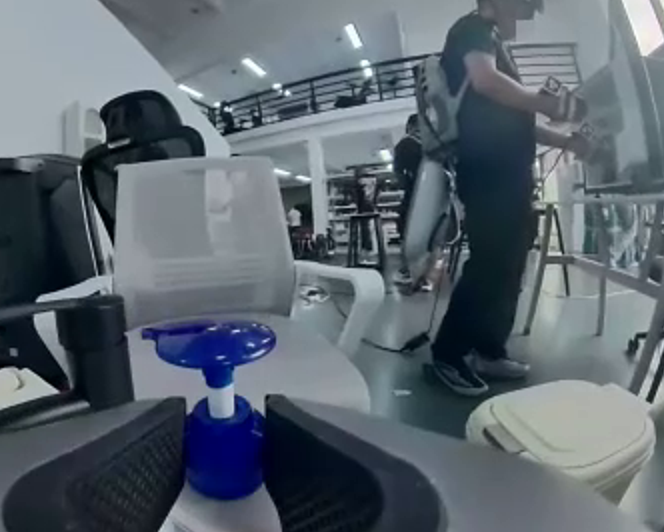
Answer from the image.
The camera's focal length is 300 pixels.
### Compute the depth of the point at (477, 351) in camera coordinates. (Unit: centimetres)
I'd estimate 126.5 cm.

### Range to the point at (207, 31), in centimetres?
Roughly 491.5 cm.

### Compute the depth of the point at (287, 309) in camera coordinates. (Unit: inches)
Its depth is about 32.3 in.

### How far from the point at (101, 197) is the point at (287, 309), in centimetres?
About 80.5 cm apart.

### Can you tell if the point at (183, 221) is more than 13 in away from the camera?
Yes.

